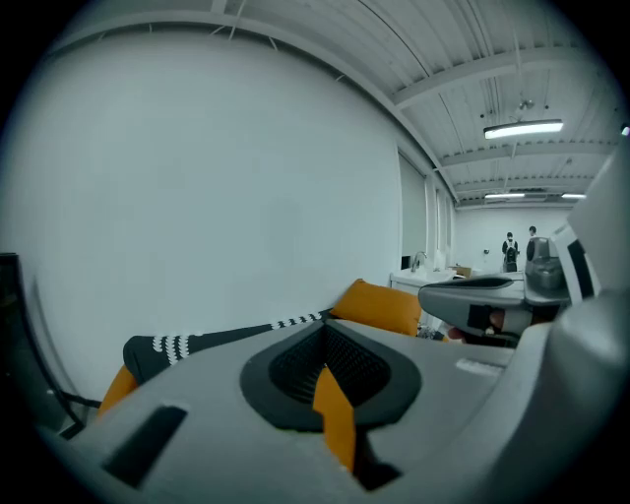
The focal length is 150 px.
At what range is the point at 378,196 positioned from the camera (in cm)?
122.7

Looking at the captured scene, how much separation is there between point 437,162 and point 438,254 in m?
1.776

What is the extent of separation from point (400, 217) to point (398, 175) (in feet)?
1.554

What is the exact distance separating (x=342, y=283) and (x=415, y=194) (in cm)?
209.7

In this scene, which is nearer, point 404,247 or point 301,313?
point 301,313

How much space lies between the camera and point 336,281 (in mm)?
994

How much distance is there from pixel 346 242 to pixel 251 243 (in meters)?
0.630

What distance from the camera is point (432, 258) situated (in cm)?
238.9

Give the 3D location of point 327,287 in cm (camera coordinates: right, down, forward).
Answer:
(6.2, 25.2, 95.6)

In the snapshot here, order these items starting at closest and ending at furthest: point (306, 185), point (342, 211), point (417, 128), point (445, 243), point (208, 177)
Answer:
point (208, 177) < point (306, 185) < point (342, 211) < point (417, 128) < point (445, 243)

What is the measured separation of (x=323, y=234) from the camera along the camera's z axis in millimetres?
916

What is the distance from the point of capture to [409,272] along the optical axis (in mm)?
1564

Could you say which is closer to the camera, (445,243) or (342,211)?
(342,211)

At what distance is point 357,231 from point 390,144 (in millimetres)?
1196

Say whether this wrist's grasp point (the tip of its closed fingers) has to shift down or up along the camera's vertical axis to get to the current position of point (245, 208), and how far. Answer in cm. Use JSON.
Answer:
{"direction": "up", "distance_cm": 25.2}

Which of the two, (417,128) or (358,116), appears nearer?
(358,116)

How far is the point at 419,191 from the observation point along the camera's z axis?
2195 millimetres

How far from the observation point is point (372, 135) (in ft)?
3.874

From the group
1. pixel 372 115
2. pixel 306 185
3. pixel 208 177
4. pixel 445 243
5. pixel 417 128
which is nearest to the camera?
pixel 208 177

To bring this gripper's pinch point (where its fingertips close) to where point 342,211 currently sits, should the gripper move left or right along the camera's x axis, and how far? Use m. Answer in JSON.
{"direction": "right", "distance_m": 0.158}

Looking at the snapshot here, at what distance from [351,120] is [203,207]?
1.306 metres

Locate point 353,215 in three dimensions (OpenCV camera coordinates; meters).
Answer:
(0.264, -0.254, 1.058)

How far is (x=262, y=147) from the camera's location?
669mm

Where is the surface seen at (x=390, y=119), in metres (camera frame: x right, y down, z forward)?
(0.909, -1.637, 1.400)

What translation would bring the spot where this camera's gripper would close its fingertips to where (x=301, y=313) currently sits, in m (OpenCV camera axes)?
(-0.106, 0.335, 0.746)

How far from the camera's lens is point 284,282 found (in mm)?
791

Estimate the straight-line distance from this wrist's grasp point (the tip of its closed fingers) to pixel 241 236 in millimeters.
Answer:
670
